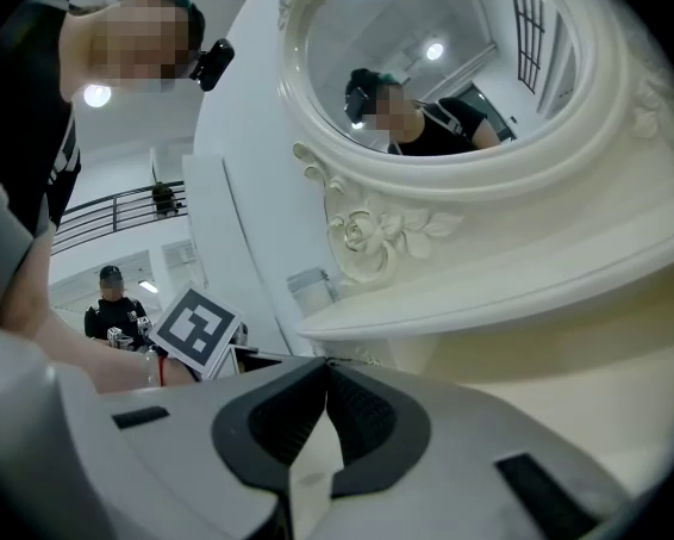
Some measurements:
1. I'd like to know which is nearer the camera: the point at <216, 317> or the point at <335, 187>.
The point at <216, 317>
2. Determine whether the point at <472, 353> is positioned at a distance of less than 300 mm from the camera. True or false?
True
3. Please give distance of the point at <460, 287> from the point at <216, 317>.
Around 216 mm
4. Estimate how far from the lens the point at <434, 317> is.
Around 113 mm
